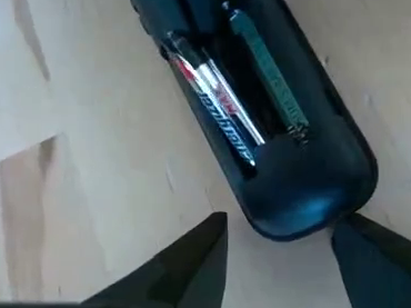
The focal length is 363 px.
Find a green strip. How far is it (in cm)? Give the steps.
Location: (271, 75)
Edge pixels: (234, 10), (303, 133)
Size in the image = sqrt((303 - 234)^2 + (133 - 10)^2) = 141 px
True size ≈ 3.8 cm
Distance = focal length * true size / size in the image = 363 * 3.8 / 141 = 9.8 cm
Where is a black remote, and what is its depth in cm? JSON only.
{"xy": [266, 96], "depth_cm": 9.4}
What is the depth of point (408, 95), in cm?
10.3
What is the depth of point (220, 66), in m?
0.094
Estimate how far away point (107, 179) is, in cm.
11.8
